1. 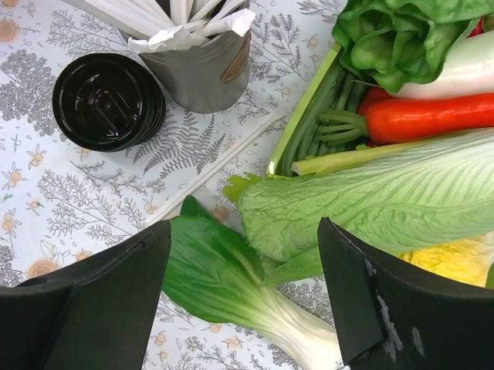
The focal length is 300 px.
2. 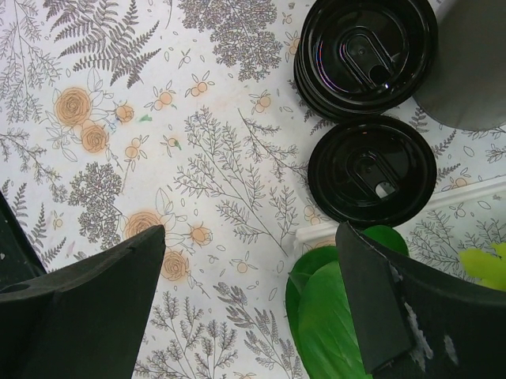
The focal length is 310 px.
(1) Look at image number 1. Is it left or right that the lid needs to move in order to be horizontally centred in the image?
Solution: right
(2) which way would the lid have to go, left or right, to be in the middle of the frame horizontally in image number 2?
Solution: left
